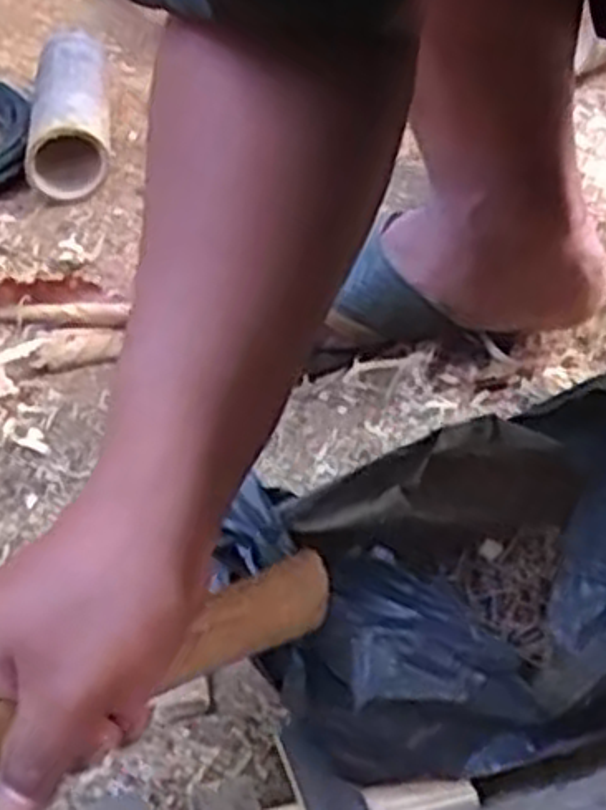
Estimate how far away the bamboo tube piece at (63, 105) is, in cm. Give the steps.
Opposite edges: (80, 30), (59, 202)
True size: about 15.8 cm
Size in pixels = sqrt((80 - 59)^2 + (202 - 30)^2) = 173 px
Focal length: about 1100 px
Distance = focal length * true size / size in pixels = 1100 * 15.8 / 173 = 100.5 cm
